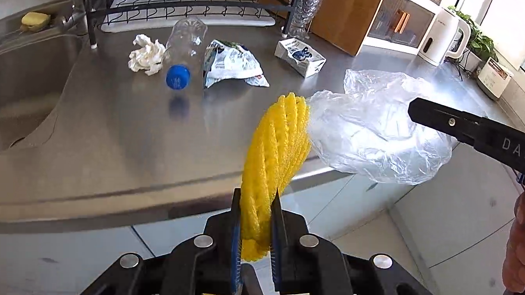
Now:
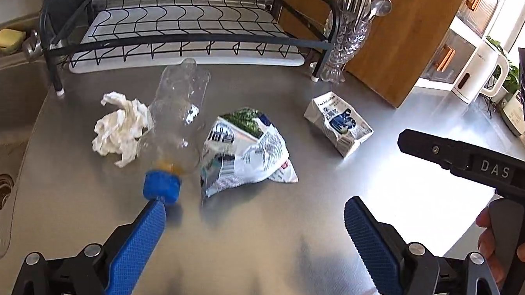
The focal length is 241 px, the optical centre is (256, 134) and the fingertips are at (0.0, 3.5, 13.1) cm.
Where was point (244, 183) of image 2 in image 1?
[231, 77]
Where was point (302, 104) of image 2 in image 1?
[273, 50]
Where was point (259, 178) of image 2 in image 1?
[240, 75]
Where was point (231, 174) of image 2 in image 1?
[222, 68]
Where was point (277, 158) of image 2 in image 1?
[252, 66]
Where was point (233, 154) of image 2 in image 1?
[223, 57]
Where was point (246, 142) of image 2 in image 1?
[232, 54]
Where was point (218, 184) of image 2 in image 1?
[214, 75]
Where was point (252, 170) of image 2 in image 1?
[236, 67]
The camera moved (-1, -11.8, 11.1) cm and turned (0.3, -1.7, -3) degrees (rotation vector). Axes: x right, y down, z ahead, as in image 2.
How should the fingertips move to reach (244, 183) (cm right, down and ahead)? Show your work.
Match in image 1: (231, 77)
Lens distortion: small
Without the rotation = (231, 77) rotated by (-0.3, 1.7, 3) degrees = (241, 77)
Disparity in y = 77 - 183 = -106 px
Pixels from centre = 77 - 134 = -57 px
Depth = (focal length * move down - pixels from centre * move ahead) / disparity = (241 * (-11.8) - (-57) * 11.1) / (-106) = (-2843.8 - (-632.7)) / (-106) = -2211.1 / (-106) = 20.9 cm
Right of the camera = (x - centre x) * depth / focal length = (244 - 256) * 20.9 / 241 = -1.0 cm
Down from the camera = (y - centre y) * depth / focal length = (183 - 134) * 20.9 / 241 = 4.2 cm
From the fingertips = (right, down, depth) - fingertips = (-1.0, 4.2, 20.9) - (0.0, 3.5, 13.1) = (-1.0, 0.7, 7.8) cm
If I closed now, would that point be between the fingertips? no
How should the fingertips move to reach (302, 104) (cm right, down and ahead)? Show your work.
Match in image 1: (273, 50)
Lens distortion: too large to triangulate
Estimated depth ~ 33.2 cm
Right of the camera ~ 6.5 cm
Down from the camera ~ -4.2 cm
From the fingertips = (right, down, depth) - fingertips = (6.5, -4.2, 33.2) - (0.0, 3.5, 13.1) = (6.5, -7.7, 20.1) cm
If I closed now, would that point be between the fingertips? no
